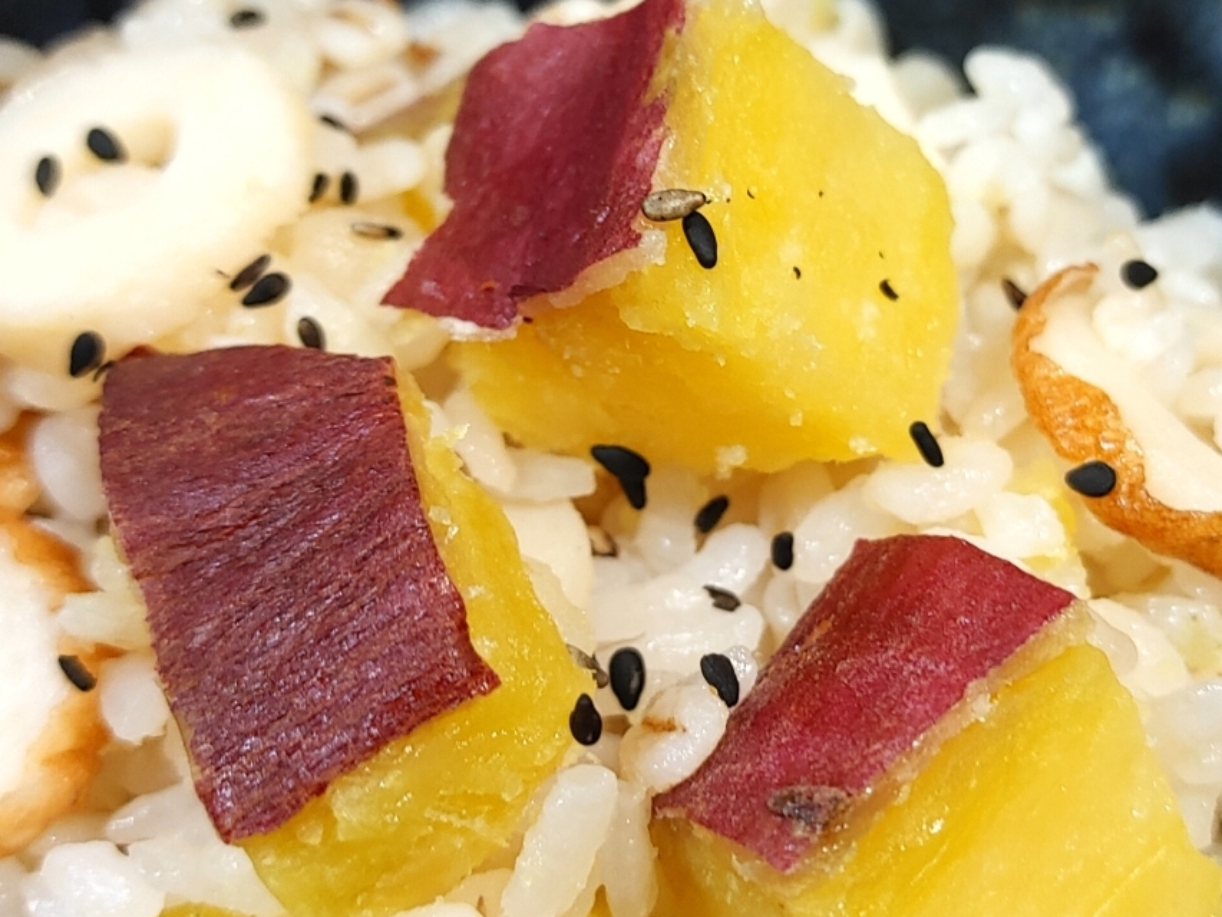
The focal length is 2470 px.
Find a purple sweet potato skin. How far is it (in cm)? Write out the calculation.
Position in the image: (280, 566)
Edges: (223, 348), (337, 772)
Apparent size = sqrt((337 - 223)^2 + (772 - 348)^2) = 439 px
Actual size: about 2.0 cm
Distance from the camera = focal length * actual size / apparent size = 2470 * 2.0 / 439 = 11.3 cm
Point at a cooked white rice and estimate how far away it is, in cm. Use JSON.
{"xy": [618, 583], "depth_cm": 12.7}
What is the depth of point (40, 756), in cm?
11.9
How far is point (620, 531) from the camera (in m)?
0.130
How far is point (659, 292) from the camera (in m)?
0.115
